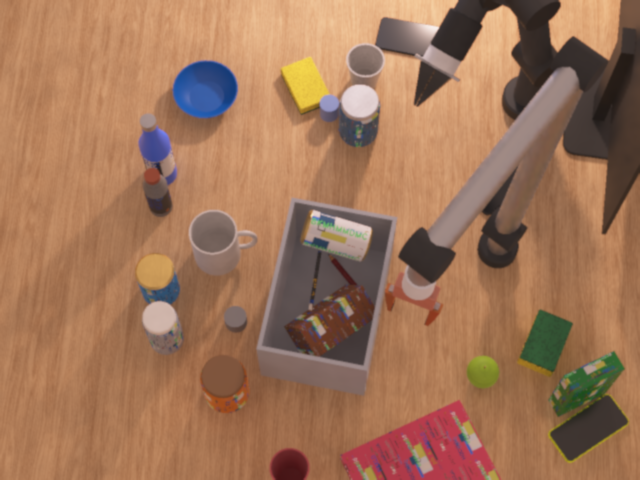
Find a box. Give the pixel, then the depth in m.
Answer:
(331, 320), 2.298 m

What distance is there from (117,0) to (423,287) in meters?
1.123

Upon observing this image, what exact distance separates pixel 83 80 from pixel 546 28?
0.974 m

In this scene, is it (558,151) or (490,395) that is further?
(558,151)

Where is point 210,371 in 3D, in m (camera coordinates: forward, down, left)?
(2.294, 0.238, 0.198)

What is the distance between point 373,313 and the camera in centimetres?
232.6

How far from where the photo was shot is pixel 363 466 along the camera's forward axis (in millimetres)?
2314

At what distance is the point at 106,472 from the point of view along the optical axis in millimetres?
2342

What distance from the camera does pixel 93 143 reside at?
2594 millimetres

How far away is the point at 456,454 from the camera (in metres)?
2.321

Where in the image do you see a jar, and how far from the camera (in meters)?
(225,383), 2.286 meters

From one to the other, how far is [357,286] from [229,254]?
260 millimetres

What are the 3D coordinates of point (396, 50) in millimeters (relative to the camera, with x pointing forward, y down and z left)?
(2664, -398, -161)

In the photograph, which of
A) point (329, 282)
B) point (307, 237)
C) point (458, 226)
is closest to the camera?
point (458, 226)

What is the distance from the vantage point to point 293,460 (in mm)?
2300

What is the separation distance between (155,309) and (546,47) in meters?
0.869

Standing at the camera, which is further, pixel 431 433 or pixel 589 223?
pixel 589 223

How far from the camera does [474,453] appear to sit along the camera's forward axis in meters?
2.322

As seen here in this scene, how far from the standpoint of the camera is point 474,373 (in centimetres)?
235.9
